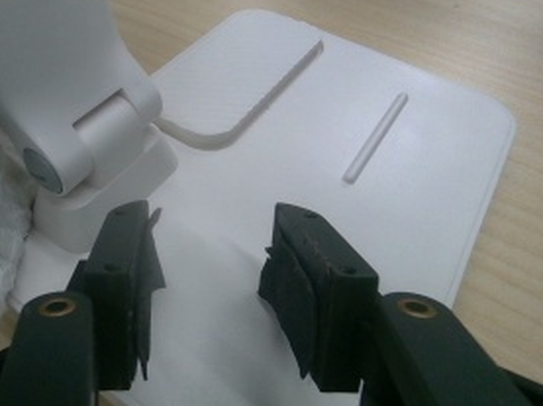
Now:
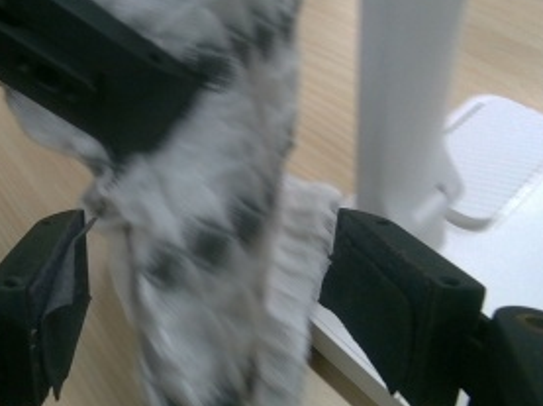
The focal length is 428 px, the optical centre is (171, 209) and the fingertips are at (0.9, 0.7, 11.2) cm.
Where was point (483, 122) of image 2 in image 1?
[237, 34]
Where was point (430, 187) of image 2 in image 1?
[108, 94]
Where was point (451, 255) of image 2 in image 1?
[181, 182]
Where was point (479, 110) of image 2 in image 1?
[236, 24]
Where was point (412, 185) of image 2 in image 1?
[62, 92]
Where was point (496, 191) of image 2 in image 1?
[235, 103]
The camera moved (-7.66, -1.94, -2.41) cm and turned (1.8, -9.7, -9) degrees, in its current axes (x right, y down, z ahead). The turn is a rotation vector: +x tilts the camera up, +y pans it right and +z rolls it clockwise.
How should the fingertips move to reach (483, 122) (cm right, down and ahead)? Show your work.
Same point in image 1: (237, 34)
Lens distortion: small
Without the rotation = (237, 34) rotated by (-1.8, 9.7, 9) degrees = (339, 60)
Disparity in x = 339 − 483 = -144 px
Pixels from centre = 339 − 171 = 168 px
Depth = (focal length × move right − pixels from centre × move ahead) ÷ disparity = (428 × (-7.66) − 168 × (-2.41)) ÷ (-144) = (-3278.48 − (-404.88)) ÷ (-144) = -2873.6 ÷ (-144) = 20.0 cm
Right of the camera = (x − centre x) × depth ÷ focal length = (483 − 171) × 20.0 ÷ 428 = 14.6 cm
Down from the camera = (y − centre y) × depth ÷ focal length = (122 − 209) × 20.0 ÷ 428 = -4.1 cm
Offset = (right, down, depth) − fingertips = (14.6, -4.1, 20.0) − (0.9, 0.7, 11.2) = (13.7, -4.8, 8.8) cm
Is that point where the fingertips would close? no
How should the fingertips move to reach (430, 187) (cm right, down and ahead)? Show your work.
Same point in image 1: (108, 94)
Lens distortion: small
Without the rotation = (108, 94) rotated by (-1.8, 9.7, 9) degrees = (198, 106)
Disparity in x = 198 − 430 = -232 px
Pixels from centre = 198 − 171 = 27 px
Depth = (focal length × move right − pixels from centre × move ahead) ÷ disparity = (428 × (-7.66) − 27 × (-2.41)) ÷ (-232) = (-3278.48 − (-65.07)) ÷ (-232) = -3213.41 ÷ (-232) = 13.9 cm
Right of the camera = (x − centre x) × depth ÷ focal length = (430 − 171) × 13.9 ÷ 428 = 8.4 cm
Down from the camera = (y − centre y) × depth ÷ focal length = (187 − 209) × 13.9 ÷ 428 = -0.7 cm
Offset = (right, down, depth) − fingertips = (8.4, -0.7, 13.9) − (0.9, 0.7, 11.2) = (7.5, -1.4, 2.7) cm
Is that point where the fingertips would close? no
